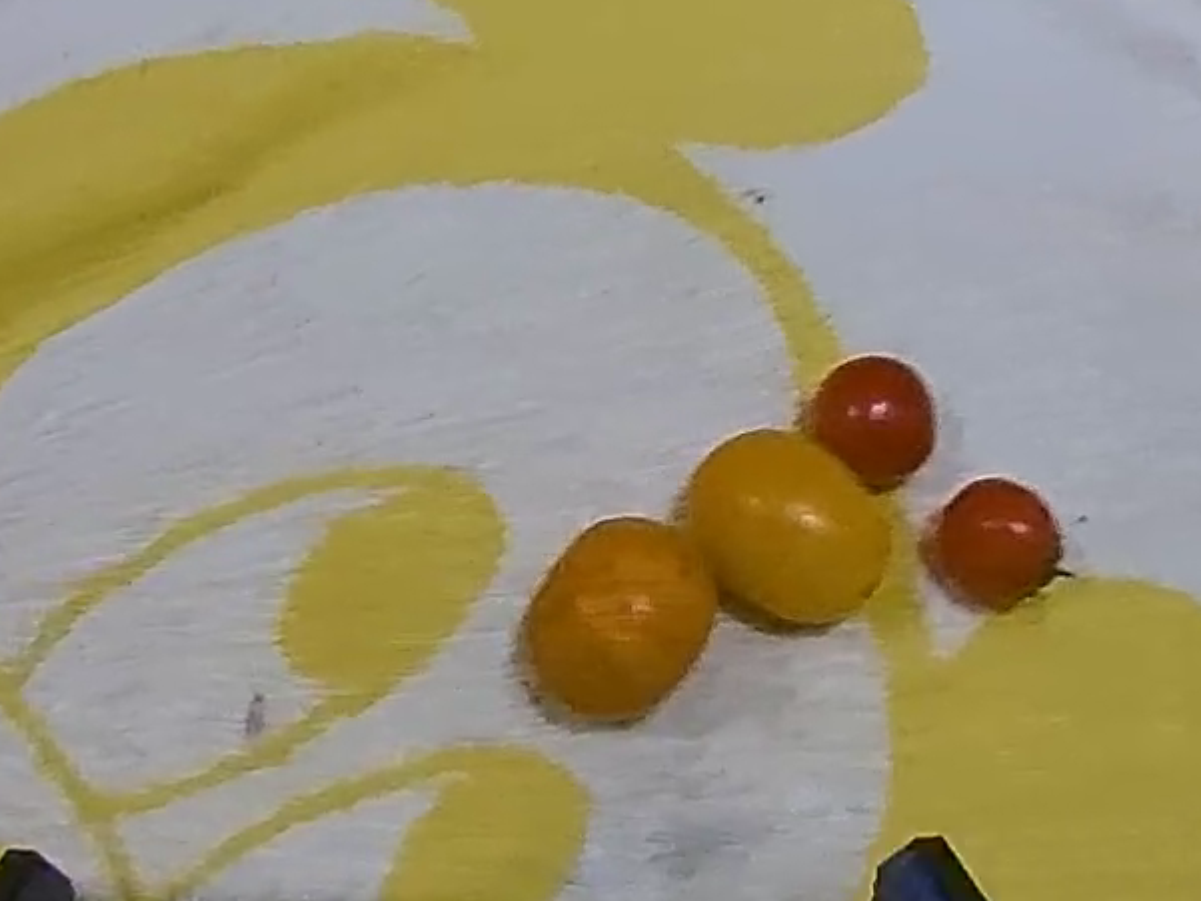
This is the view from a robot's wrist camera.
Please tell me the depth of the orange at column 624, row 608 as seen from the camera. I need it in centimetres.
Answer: Around 22 cm.
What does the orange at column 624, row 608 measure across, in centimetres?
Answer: Probably around 3 cm.
